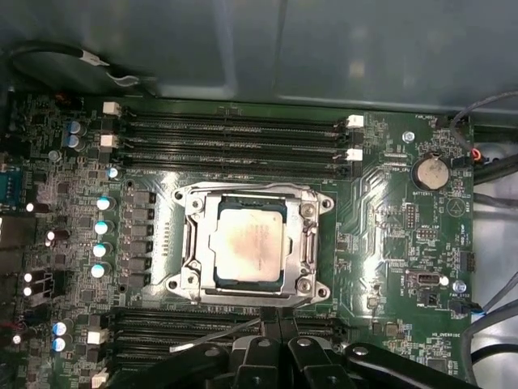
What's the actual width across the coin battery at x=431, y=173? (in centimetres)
2.3 cm

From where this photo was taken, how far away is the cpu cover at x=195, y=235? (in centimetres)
19.8 cm

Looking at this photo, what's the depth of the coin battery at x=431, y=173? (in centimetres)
20.1 cm

